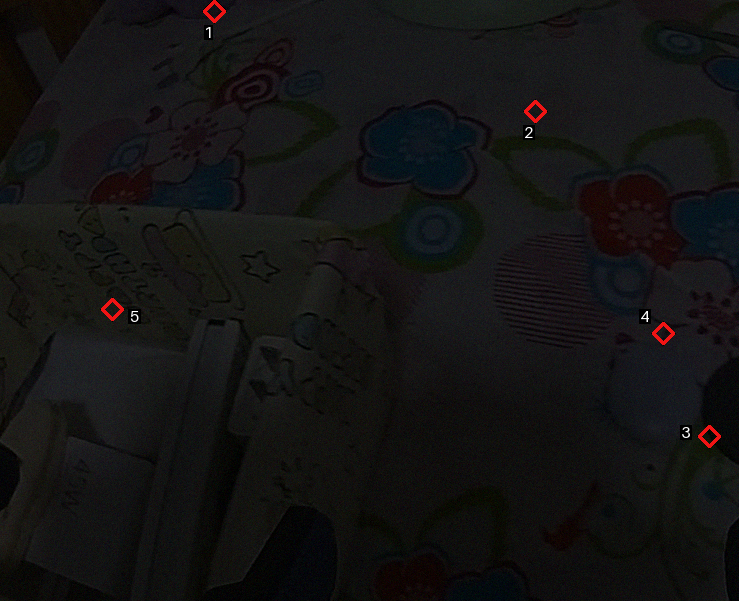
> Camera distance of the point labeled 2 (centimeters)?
Around 37.7 centimeters.
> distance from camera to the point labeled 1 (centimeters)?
Around 51.4 centimeters.
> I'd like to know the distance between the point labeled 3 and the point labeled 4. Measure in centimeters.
Around 5.1 centimeters.
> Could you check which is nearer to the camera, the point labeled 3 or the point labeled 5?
The point labeled 3.
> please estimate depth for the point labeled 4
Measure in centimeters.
Around 28.0 centimeters.
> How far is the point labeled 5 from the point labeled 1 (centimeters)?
Around 32.1 centimeters.
